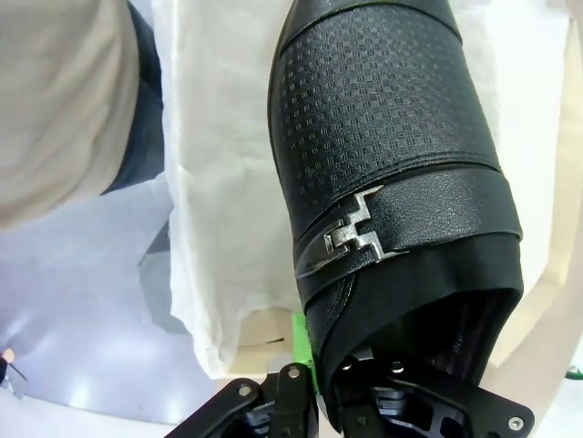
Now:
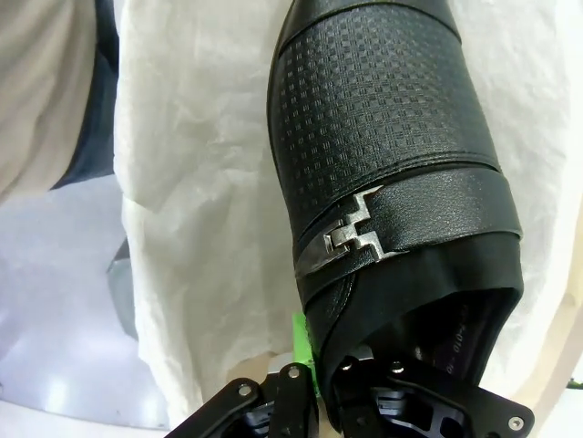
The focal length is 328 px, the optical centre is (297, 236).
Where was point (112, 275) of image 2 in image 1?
[144, 267]
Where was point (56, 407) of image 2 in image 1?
[81, 402]
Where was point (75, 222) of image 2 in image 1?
[107, 223]
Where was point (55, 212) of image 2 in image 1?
[88, 214]
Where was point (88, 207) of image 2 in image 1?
[120, 210]
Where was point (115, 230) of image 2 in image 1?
[145, 231]
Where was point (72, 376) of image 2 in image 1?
[98, 372]
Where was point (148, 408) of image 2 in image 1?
[172, 404]
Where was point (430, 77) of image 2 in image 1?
moved
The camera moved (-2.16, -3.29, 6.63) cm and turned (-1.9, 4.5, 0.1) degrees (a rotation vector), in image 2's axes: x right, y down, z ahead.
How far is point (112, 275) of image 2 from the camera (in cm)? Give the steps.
Match in image 1: (144, 267)
Lens distortion: too large to triangulate
Estimated depth: about 74.7 cm
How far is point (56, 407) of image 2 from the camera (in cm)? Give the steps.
Match in image 1: (81, 402)
Lens distortion: too large to triangulate
Estimated depth: about 130.8 cm
